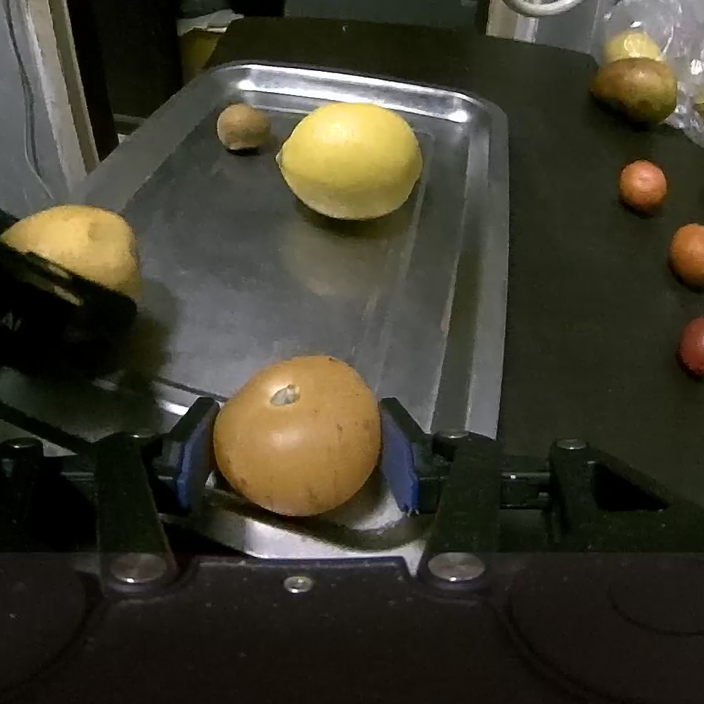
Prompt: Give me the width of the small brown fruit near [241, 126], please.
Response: 2.9 cm

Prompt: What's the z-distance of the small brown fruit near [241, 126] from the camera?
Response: 29.1 cm

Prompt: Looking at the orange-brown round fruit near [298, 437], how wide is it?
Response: 4.1 cm

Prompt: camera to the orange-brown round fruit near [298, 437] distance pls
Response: 11.8 cm

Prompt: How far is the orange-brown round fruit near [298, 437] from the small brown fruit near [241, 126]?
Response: 21.2 cm

